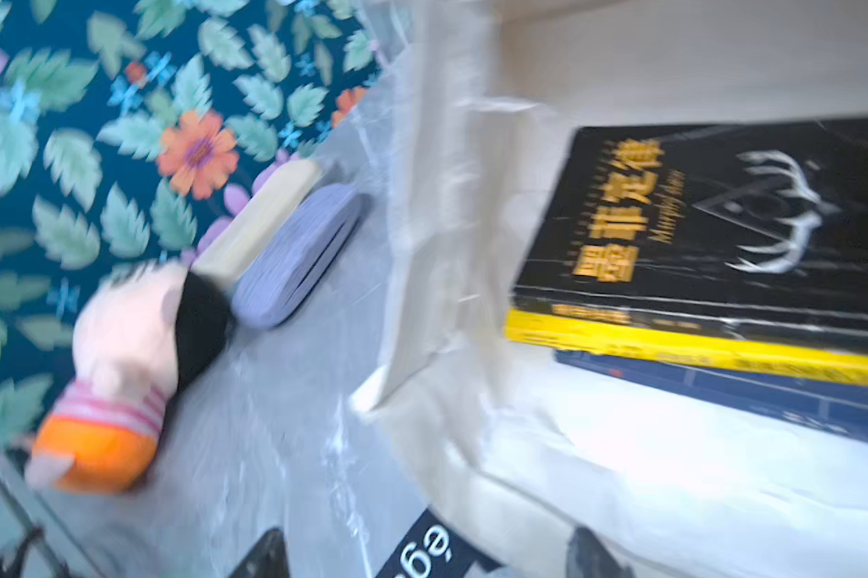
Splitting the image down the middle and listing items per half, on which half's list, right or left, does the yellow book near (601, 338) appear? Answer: Right.
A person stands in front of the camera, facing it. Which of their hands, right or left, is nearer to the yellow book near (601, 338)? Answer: Left.
